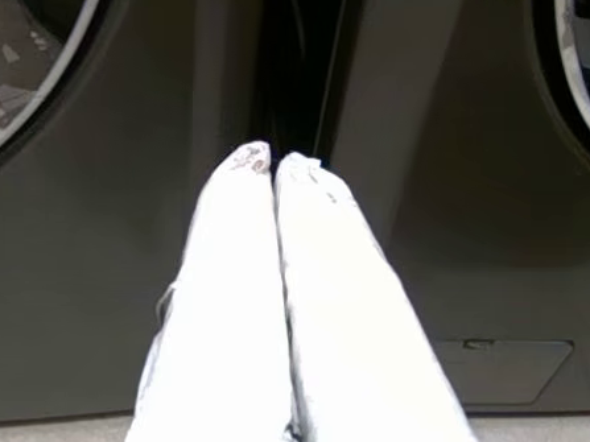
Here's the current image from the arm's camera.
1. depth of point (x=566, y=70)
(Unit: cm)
49.4 centimeters
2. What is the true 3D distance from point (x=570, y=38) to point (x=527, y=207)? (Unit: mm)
143 millimeters
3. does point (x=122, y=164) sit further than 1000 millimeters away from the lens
No
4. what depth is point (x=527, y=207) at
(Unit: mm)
592 millimeters
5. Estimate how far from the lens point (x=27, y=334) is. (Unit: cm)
64.8 centimeters
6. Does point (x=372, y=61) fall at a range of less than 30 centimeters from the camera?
No
